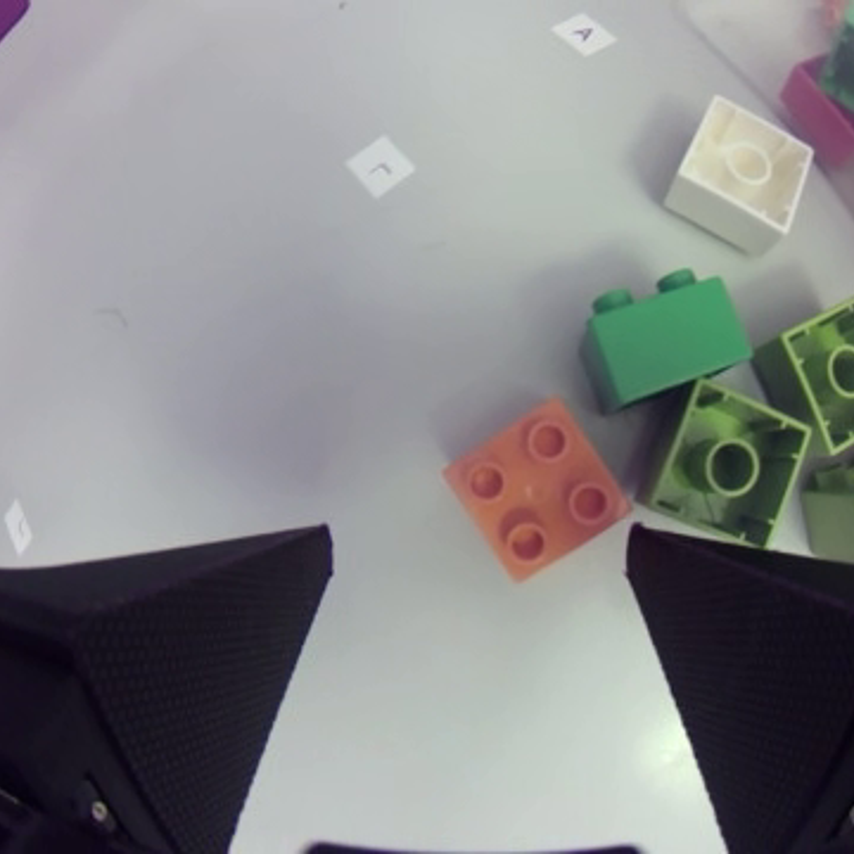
How much distance separates the camera from the magenta brick located at (843, 138)?
roughly 11.7 centimetres
i wonder if the orange brick located at (537, 487) is wider than 5 centimetres
no
Need depth of the orange brick located at (537, 487) from the camera.
roughly 11.7 centimetres
